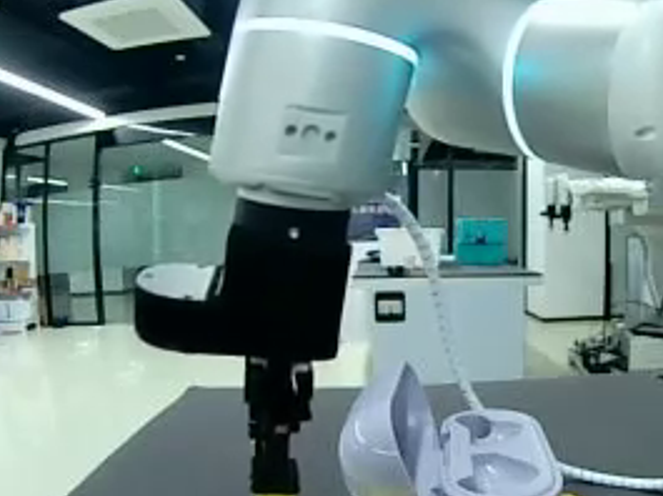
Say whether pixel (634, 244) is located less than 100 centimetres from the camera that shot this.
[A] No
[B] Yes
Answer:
[A] No
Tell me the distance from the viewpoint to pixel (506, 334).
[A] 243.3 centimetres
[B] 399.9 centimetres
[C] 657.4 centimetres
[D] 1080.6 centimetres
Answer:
[A] 243.3 centimetres
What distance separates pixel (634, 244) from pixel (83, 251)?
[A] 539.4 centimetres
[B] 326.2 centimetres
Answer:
[A] 539.4 centimetres
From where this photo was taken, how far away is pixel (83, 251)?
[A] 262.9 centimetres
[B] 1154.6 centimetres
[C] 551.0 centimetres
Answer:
[C] 551.0 centimetres
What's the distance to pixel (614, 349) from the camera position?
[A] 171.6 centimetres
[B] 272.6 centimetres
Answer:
[B] 272.6 centimetres
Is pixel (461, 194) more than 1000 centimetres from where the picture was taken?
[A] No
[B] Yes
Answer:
[A] No
